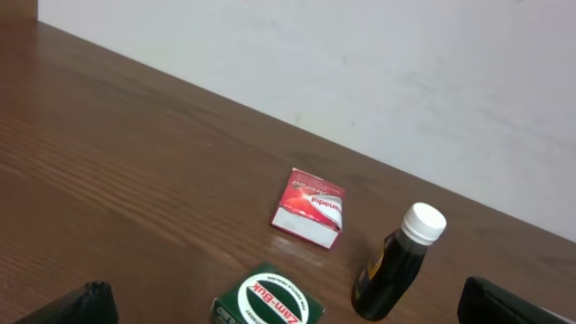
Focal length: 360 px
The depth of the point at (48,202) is 30.7 cm.
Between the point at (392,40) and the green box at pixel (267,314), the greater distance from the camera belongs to the point at (392,40).
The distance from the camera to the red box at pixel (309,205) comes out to 37.6 cm.
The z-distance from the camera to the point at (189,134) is 48.0 cm.
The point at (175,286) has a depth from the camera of 28.1 cm.
